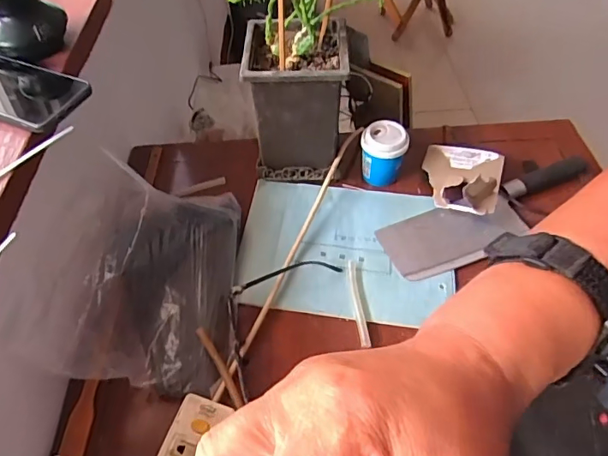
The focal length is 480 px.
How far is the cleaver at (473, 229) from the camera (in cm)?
59.3
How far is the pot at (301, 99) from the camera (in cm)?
62.9
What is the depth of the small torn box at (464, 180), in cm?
62.1
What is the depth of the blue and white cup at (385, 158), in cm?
64.4
